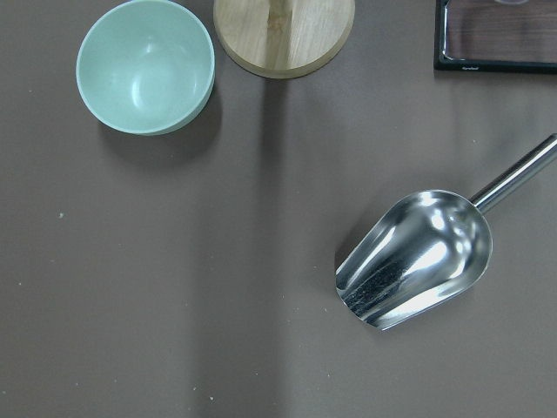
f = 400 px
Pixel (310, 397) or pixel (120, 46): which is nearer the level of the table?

Pixel (310, 397).

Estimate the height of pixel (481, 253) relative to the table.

About 1.6 inches.

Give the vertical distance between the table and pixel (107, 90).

About 1.2 inches.

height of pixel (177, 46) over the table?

About 0.7 inches.

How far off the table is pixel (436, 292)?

About 1.0 inches.

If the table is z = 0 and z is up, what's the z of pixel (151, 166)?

About 0.0 inches.

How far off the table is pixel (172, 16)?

About 1.8 inches.

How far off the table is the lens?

About 16.2 inches.

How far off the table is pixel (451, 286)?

About 1.1 inches.

